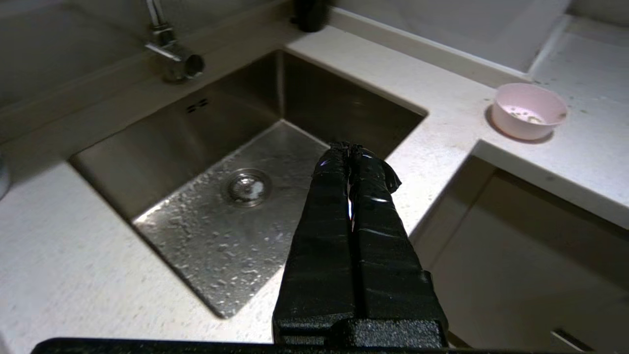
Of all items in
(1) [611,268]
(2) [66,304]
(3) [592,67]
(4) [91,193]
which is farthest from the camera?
(3) [592,67]

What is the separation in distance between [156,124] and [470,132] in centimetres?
58.7

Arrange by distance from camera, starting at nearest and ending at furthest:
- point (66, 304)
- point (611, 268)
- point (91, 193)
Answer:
point (66, 304)
point (91, 193)
point (611, 268)

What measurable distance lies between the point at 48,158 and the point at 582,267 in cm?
95.5

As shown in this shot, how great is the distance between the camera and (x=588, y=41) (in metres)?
0.826

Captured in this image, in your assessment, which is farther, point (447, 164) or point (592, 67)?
point (592, 67)

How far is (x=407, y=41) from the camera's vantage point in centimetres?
72.9

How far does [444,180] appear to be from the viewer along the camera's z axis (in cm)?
49.8

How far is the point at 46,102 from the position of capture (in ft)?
1.772

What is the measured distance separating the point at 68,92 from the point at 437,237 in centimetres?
84.9

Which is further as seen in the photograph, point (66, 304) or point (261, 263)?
point (261, 263)

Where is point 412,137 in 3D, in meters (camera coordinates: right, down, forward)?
(0.171, -0.079, 0.559)

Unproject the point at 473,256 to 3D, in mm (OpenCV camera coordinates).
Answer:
(388, 180, 779)

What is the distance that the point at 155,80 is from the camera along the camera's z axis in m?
0.655

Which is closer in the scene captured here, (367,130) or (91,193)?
(91,193)

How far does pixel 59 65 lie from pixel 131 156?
0.185 meters

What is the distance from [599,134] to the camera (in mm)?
582

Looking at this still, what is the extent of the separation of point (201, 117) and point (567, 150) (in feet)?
2.319

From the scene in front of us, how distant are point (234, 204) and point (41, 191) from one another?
13.52 inches

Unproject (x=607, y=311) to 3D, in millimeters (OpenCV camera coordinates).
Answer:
(583, 255, 634)

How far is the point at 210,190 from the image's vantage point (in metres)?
0.744

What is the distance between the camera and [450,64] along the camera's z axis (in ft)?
2.287

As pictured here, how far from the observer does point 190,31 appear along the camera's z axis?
0.684m
